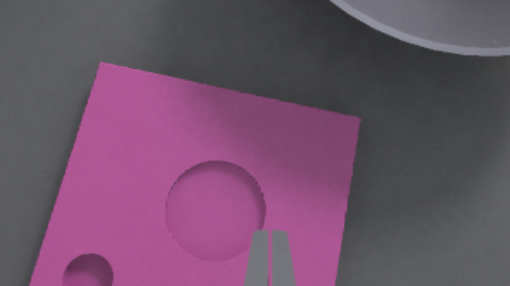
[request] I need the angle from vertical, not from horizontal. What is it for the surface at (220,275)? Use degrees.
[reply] 90 deg
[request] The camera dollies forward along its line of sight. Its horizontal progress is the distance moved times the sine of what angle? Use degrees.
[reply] 13 deg
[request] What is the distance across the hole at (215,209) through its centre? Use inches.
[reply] 1.6 in
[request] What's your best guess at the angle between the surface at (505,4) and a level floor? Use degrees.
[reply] 44 deg
